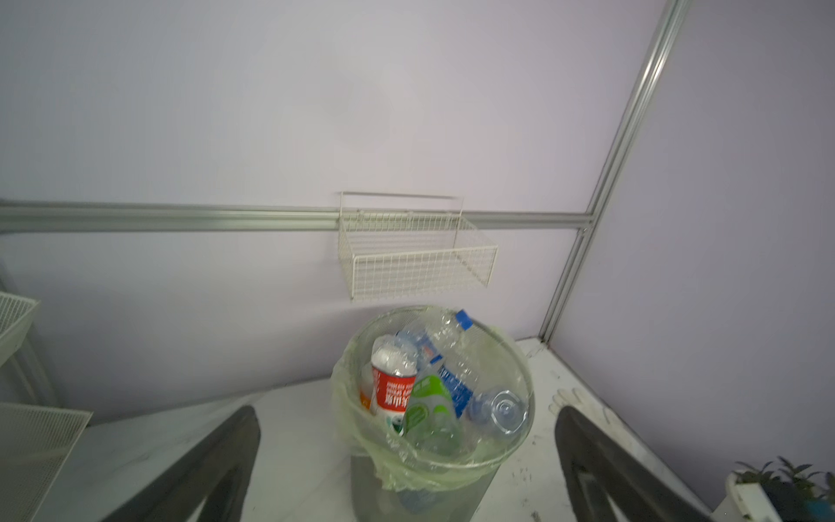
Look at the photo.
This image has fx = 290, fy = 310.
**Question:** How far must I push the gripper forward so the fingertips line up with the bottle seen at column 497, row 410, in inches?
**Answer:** Around 6.6 inches.

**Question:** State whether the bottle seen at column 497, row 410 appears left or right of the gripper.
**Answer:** Right.

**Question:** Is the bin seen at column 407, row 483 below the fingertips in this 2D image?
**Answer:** Yes.

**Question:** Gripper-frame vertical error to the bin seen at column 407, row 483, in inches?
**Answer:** 9.7 inches down.

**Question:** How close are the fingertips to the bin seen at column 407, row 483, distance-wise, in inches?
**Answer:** Around 10.7 inches.

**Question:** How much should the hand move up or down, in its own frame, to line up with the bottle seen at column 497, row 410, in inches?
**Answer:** 8.4 inches down.

